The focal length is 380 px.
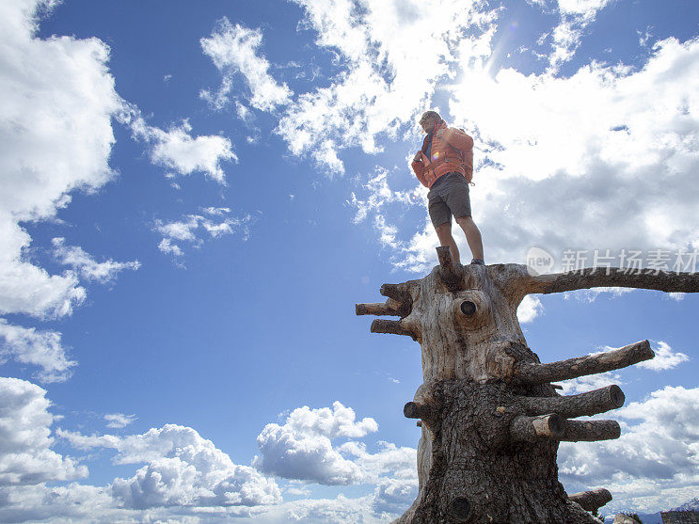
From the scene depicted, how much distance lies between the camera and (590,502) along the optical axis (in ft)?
12.7

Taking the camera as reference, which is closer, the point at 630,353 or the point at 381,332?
the point at 630,353

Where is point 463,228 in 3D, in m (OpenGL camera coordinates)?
(1.59, 0.47, -5.29)

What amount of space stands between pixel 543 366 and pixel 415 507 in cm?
149

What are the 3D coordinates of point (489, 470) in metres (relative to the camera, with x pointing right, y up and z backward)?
(1.04, -1.54, -2.81)

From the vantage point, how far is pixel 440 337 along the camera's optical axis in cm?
374

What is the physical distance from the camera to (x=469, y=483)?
9.01 ft

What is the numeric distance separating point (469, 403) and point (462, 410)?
0.09 metres

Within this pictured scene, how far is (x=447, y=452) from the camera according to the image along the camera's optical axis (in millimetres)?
3039

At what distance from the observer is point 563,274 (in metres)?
3.97

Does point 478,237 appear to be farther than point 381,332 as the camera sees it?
Yes

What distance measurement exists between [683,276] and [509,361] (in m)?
1.88

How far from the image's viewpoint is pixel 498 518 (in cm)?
254

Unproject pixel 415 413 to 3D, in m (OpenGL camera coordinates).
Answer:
(0.54, -1.22, -3.09)

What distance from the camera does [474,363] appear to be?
11.4 feet

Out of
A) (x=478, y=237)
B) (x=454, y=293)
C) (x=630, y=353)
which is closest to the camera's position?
(x=630, y=353)

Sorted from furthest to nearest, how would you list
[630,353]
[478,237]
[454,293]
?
[478,237], [454,293], [630,353]

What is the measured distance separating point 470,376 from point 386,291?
1474 millimetres

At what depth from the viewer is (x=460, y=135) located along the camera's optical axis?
5.94 m

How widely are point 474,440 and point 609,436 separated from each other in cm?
94

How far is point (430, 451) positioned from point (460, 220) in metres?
3.15

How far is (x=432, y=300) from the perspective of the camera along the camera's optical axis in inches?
160
